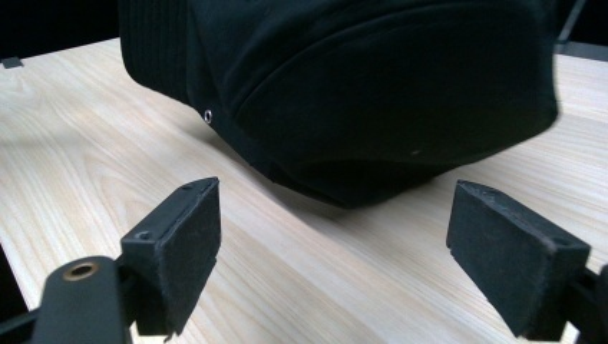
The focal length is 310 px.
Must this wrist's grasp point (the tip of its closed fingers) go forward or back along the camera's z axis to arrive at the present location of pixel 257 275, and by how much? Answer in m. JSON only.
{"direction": "forward", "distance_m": 0.059}

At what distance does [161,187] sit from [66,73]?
12.73 inches

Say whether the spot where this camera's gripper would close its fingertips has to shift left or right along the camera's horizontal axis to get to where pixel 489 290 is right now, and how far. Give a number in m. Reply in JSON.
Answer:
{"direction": "right", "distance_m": 0.040}

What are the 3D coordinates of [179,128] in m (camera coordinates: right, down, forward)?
(-0.117, -0.041, 0.294)

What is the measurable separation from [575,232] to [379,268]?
129 millimetres

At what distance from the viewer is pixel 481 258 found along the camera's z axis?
8.4 cm

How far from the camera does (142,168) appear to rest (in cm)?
25.0

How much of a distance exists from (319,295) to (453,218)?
8.9 cm

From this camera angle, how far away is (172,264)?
6.6cm

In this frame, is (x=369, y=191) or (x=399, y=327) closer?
(x=399, y=327)

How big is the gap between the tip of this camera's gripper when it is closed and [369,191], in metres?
0.09

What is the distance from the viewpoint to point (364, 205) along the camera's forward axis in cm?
20.6

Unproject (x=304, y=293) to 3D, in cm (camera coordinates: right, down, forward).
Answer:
(0.1, 6.3, 16.2)

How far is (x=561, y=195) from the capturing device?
0.709 ft

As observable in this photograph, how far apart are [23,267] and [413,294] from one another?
8.74 inches

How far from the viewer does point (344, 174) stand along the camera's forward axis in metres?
0.18

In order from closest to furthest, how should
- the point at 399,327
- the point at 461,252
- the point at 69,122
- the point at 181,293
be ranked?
the point at 181,293 → the point at 461,252 → the point at 399,327 → the point at 69,122

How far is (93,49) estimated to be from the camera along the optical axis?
1.652 feet

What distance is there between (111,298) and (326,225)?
0.497 feet

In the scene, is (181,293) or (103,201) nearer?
(181,293)

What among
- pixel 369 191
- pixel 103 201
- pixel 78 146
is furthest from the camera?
pixel 78 146

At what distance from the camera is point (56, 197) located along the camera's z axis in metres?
0.23

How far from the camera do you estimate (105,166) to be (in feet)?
0.83

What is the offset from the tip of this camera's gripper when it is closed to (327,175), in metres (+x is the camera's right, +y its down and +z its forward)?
(0.005, -0.004, 0.063)

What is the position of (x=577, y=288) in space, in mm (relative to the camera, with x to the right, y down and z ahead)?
(55, 24, 62)

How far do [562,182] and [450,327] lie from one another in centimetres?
16.0

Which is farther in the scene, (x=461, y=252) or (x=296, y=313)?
(x=296, y=313)
